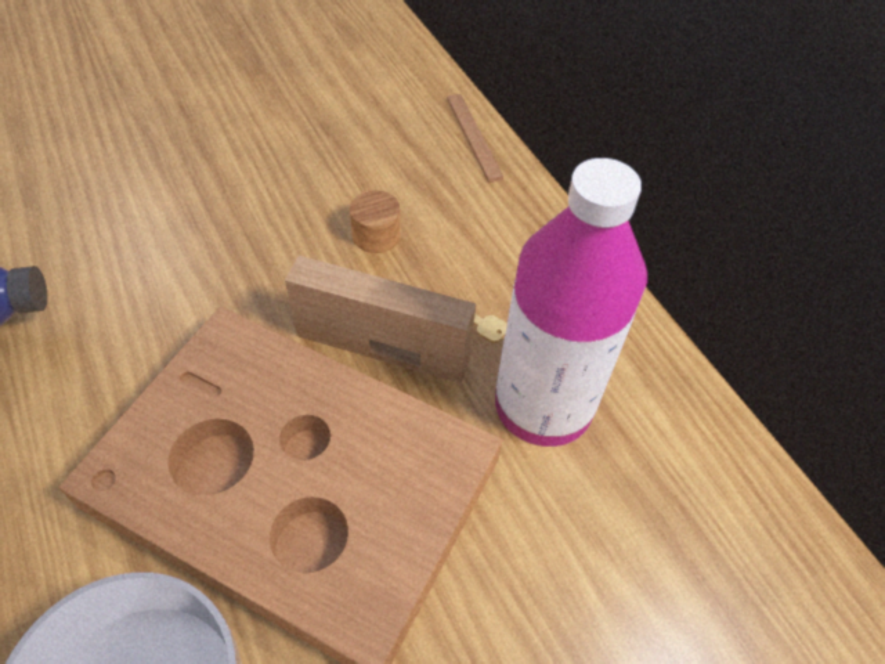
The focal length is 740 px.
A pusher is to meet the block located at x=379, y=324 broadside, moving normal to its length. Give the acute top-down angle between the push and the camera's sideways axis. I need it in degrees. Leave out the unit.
75
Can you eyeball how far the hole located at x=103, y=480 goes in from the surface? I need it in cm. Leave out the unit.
0.4
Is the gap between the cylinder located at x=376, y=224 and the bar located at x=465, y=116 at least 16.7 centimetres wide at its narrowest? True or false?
False
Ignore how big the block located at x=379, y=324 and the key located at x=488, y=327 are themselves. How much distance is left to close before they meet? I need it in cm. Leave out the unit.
1.9
